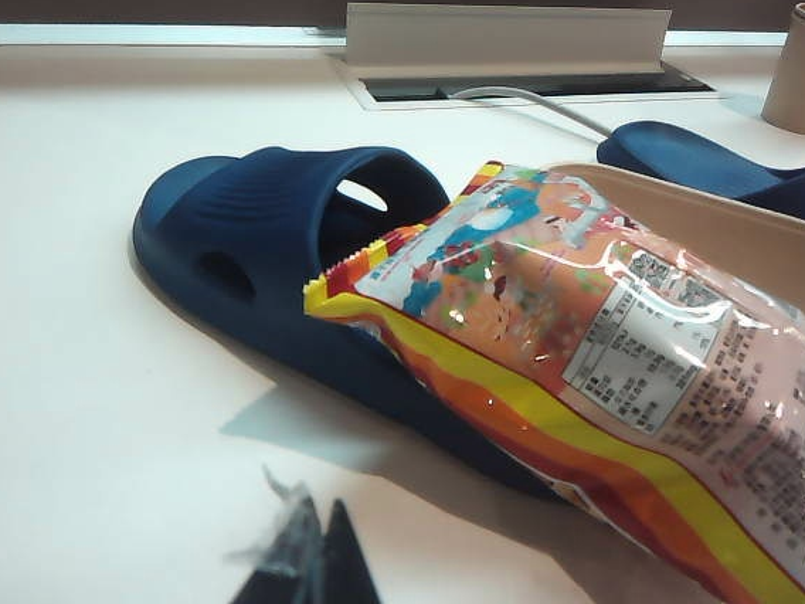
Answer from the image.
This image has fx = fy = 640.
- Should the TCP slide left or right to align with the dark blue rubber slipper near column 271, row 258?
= left
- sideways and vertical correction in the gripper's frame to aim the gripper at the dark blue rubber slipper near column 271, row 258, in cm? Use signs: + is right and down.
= (-3.8, 4.7)
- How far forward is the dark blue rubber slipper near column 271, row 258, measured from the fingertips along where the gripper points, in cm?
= 17.0
